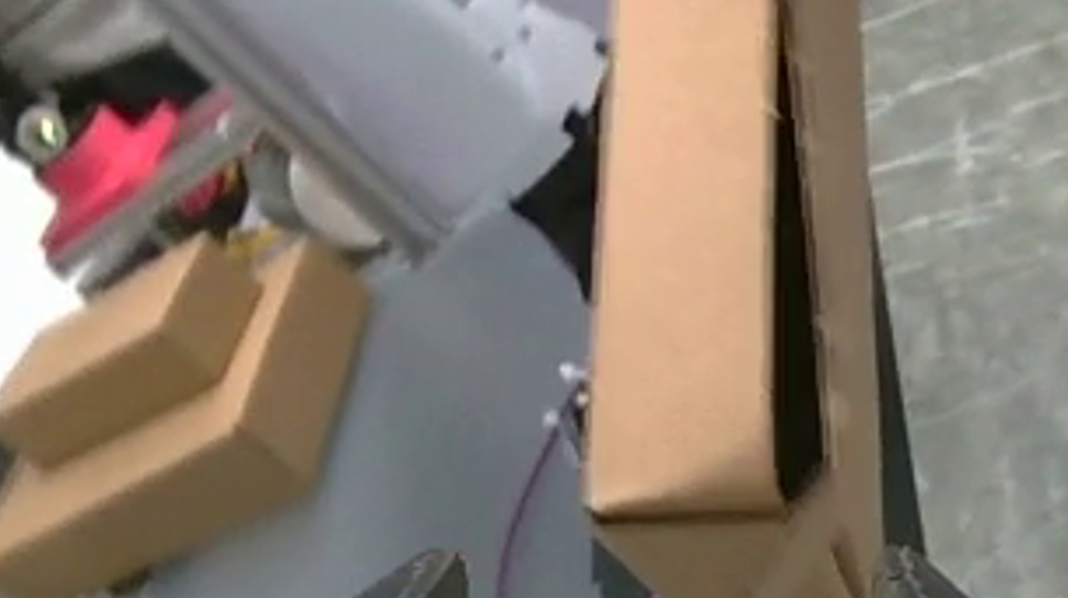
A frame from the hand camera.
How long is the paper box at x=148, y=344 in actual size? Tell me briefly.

About 0.187 meters.

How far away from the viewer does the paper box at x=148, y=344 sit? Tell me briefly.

Roughly 0.819 meters from the viewpoint.

